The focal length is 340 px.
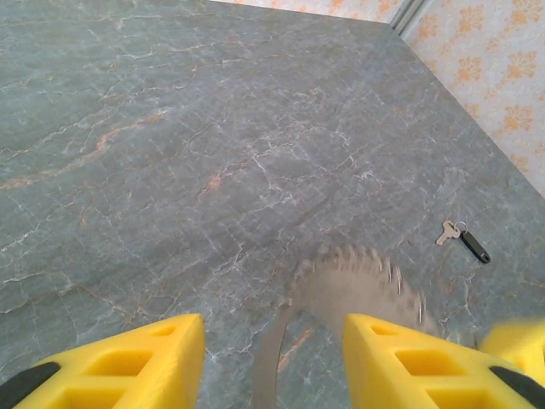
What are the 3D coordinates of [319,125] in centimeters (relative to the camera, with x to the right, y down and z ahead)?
(7.0, -10.8, 45.7)

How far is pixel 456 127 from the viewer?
599 mm

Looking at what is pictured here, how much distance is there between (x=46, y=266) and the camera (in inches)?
9.73

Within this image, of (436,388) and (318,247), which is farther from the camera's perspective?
(318,247)

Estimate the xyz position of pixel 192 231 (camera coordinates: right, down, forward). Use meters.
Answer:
(-0.069, 0.024, 0.305)

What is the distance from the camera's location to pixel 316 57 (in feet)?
1.823

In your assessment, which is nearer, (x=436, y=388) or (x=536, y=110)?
(x=436, y=388)

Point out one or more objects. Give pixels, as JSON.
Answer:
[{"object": "keyring", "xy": [475, 246]}]

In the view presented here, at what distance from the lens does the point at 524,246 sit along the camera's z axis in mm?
475

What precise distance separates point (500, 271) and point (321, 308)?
27.6cm

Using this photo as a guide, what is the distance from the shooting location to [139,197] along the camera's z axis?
0.305 meters

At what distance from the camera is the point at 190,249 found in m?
0.294

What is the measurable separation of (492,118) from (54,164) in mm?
753

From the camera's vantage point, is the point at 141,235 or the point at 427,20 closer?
the point at 141,235

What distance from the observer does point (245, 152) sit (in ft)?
1.250

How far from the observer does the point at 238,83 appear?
1.455 ft

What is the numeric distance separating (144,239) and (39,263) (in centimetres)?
7.6

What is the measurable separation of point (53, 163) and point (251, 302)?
213mm
